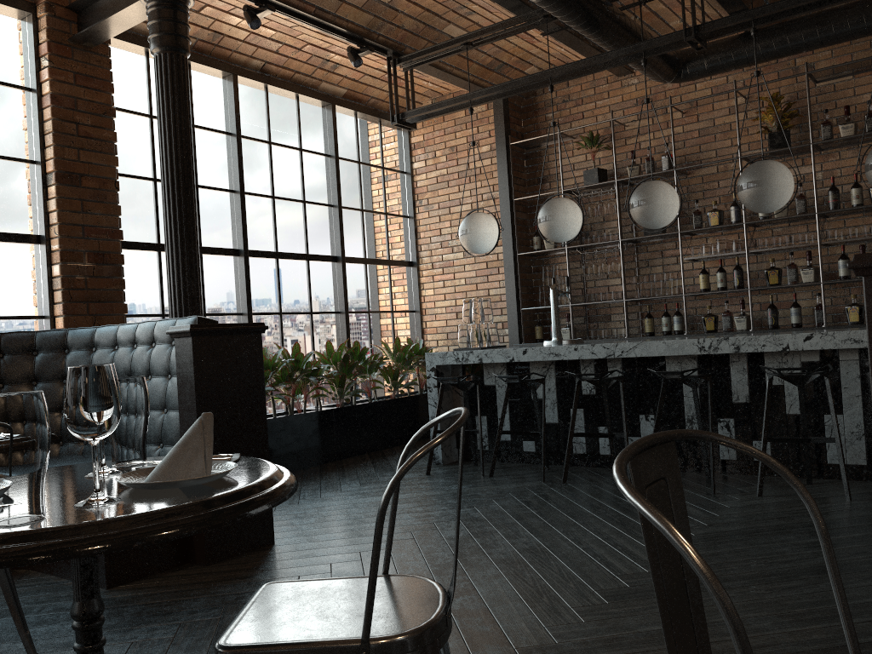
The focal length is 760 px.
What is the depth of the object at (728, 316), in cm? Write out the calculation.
Edges: (725, 300), (729, 331)
Physical size ≈ 28.2 cm
Size in the image = sqrt((729 - 725)^2 + (331 - 300)^2) = 31 px
Distance from the camera = focal length * physical size / size in the image = 760 * 28.2 / 31 = 691.4 cm
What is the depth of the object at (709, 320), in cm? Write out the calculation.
Edges: (710, 303), (710, 332)
Physical size ≈ 26.6 cm
Size in the image = 332 - 303 = 29 px
Distance from the camera = focal length * physical size / size in the image = 760 * 26.6 / 29 = 697.1 cm
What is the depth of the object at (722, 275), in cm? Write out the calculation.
Edges: (720, 259), (722, 290)
Physical size ≈ 28.7 cm
Size in the image = sqrt((722 - 720)^2 + (290 - 259)^2) = 31 px
Distance from the camera = focal length * physical size / size in the image = 760 * 28.7 / 31 = 703.6 cm
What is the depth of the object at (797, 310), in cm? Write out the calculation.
Edges: (795, 292), (796, 328)
Physical size ≈ 30.3 cm
Size in the image = sqrt((796 - 795)^2 + (328 - 292)^2) = 36 px
Distance from the camera = focal length * physical size / size in the image = 760 * 30.3 / 36 = 639.7 cm
